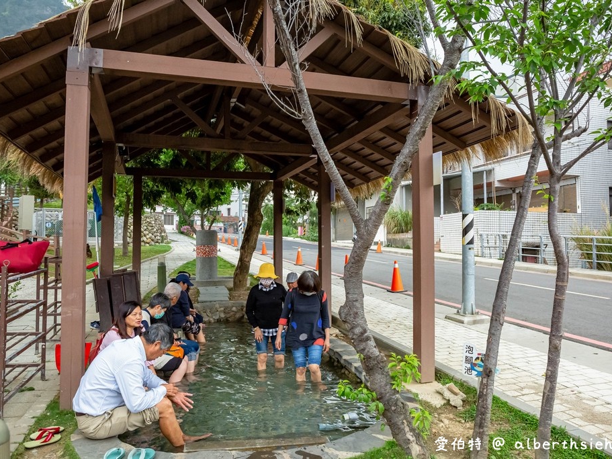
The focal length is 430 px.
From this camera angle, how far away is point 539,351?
6158 mm

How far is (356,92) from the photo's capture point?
15.6 ft

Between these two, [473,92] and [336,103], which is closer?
[473,92]

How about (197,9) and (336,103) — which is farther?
(336,103)

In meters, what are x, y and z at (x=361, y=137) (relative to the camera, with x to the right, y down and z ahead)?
(0.85, -1.41, 6.55)

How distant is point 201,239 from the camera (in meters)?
13.6

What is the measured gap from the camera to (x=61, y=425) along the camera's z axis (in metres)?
3.66

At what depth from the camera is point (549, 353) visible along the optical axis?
297cm

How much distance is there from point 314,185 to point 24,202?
6.05 metres

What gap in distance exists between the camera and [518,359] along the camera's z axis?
19.0 feet

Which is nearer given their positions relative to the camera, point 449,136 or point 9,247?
point 9,247

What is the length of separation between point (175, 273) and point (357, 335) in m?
12.5

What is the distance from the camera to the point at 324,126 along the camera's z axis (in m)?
7.67

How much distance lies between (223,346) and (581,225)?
19.1 meters

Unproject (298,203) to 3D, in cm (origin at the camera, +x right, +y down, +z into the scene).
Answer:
(-23, -85, 1396)

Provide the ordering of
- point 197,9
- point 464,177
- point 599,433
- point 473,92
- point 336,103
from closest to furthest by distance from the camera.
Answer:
point 473,92 → point 599,433 → point 197,9 → point 336,103 → point 464,177

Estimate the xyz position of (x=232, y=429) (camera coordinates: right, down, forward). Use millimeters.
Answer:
(-682, 1866, 4044)

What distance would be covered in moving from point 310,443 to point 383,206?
2080 mm

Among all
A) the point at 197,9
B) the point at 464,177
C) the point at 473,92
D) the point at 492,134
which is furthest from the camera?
the point at 464,177

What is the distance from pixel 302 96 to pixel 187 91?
5.23 meters

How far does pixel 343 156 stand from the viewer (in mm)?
8979

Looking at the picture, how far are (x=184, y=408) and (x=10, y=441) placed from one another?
4.15 ft

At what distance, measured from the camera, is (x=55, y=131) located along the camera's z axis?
21.5 ft
